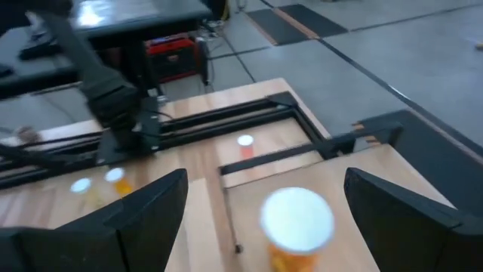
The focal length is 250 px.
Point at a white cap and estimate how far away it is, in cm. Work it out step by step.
Location: (297, 217)
Edge pixels: (260, 221), (333, 221)
Apparent span = 333 - 260 = 73 px
True span ~ 4.7 cm
Depth = focal length * true span / apparent span = 250 * 4.7 / 73 = 16.1 cm
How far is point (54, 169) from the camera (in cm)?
48.3
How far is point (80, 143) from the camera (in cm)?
54.6
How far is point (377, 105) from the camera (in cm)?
197.8
